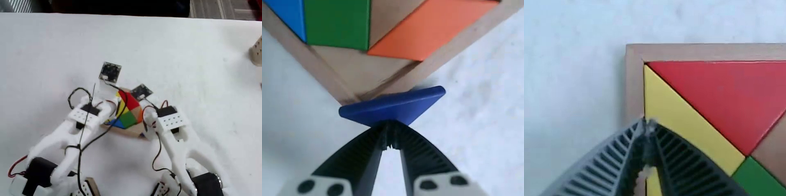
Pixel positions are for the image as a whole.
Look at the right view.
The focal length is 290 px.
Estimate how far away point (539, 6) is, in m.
0.149
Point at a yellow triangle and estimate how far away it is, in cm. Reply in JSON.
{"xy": [682, 122], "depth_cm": 13.6}
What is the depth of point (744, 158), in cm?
13.4
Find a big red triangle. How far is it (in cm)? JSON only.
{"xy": [734, 96], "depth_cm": 13.9}
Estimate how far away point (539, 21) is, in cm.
14.7
